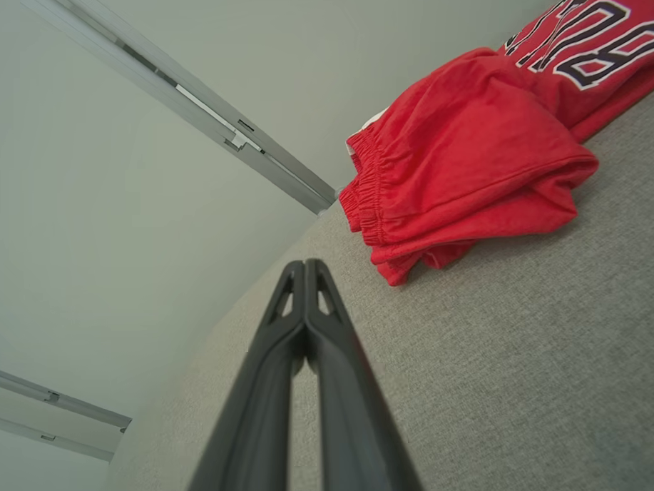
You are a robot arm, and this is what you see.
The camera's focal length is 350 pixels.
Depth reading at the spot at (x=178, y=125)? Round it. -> 62 centimetres or so.
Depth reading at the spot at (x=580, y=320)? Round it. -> 18 centimetres or so.
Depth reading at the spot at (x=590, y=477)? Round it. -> 15 centimetres or so.
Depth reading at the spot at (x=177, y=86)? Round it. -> 59 centimetres or so.
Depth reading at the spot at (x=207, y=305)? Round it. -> 84 centimetres or so.
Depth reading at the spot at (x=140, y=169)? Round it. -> 65 centimetres or so.
